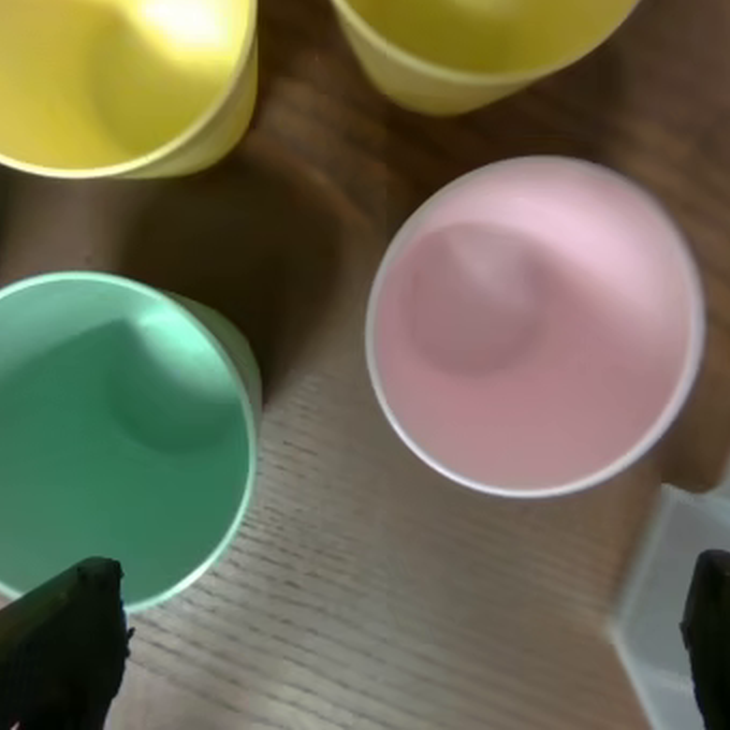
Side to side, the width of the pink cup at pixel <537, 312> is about 0.075 m.
